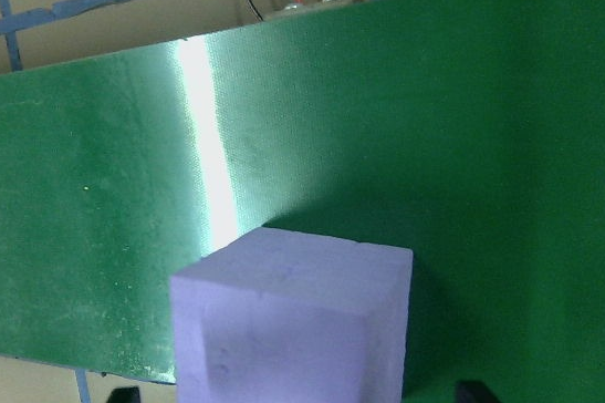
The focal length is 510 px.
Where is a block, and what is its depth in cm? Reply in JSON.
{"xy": [290, 319], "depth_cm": 13.9}
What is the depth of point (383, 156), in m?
0.172
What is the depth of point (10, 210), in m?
0.262
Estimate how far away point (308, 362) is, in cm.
13.9
